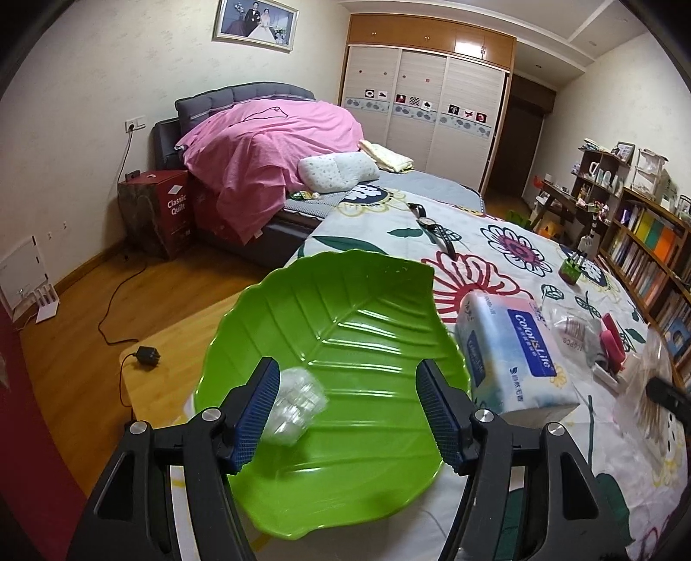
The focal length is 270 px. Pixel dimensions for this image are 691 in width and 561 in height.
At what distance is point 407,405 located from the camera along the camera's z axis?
0.586ft

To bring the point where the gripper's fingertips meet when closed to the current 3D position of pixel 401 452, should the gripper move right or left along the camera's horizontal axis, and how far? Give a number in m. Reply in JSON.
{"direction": "right", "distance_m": 0.035}

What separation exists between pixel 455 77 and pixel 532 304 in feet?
12.57

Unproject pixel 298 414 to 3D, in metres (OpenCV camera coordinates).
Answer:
(-0.026, 0.066, 0.132)

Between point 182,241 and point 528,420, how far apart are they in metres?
1.82

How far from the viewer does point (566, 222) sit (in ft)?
6.86

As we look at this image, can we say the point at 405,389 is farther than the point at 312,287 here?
No

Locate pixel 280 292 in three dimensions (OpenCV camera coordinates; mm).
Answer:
(-56, 0, 219)

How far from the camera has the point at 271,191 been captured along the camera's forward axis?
4.064 feet

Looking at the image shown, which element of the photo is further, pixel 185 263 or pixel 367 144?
pixel 367 144

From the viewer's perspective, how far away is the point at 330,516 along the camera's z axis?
0.315 ft

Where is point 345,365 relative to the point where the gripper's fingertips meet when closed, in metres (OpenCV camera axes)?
(0.000, 0.023, 0.077)

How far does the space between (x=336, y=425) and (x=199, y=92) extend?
2427 millimetres

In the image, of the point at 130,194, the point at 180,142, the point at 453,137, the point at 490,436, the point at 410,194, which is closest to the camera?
the point at 490,436

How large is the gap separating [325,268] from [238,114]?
1.79 m

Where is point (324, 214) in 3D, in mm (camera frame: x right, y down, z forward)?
(-104, -378, 1239)

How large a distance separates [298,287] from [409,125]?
3825 millimetres

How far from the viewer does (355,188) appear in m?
0.54

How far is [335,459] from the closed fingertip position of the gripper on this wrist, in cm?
7.1

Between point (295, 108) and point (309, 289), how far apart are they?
1946 millimetres

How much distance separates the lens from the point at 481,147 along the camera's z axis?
2.84 meters

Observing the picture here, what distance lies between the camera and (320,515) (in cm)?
9.7

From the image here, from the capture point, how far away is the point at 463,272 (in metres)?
0.33

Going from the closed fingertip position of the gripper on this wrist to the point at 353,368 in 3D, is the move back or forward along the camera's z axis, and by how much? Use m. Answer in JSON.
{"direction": "forward", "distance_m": 0.075}

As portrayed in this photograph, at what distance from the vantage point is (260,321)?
0.658 feet

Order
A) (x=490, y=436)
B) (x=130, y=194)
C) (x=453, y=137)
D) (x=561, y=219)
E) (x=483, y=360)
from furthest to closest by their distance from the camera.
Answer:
(x=453, y=137)
(x=561, y=219)
(x=130, y=194)
(x=483, y=360)
(x=490, y=436)

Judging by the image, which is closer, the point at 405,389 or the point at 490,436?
the point at 490,436
